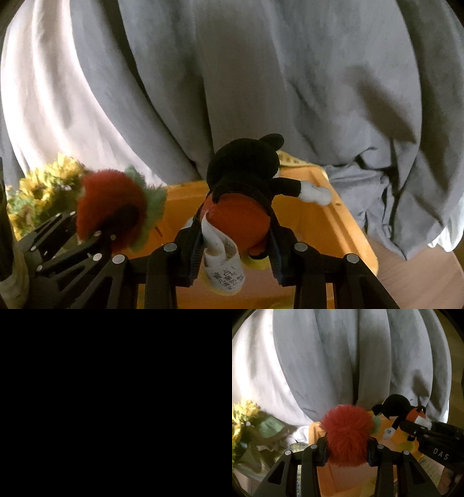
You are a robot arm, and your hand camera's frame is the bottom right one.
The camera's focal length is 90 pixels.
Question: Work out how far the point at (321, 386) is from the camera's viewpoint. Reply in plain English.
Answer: Depth: 20.4 centimetres.

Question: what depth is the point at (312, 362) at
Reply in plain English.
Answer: Roughly 16.3 centimetres from the viewpoint.

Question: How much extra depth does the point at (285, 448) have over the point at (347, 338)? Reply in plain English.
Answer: Just about 5.5 centimetres.

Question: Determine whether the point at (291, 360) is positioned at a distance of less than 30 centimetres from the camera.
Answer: yep

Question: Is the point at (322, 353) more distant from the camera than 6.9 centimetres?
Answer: yep

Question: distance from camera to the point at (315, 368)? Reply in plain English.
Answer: Looks like 17.3 centimetres.

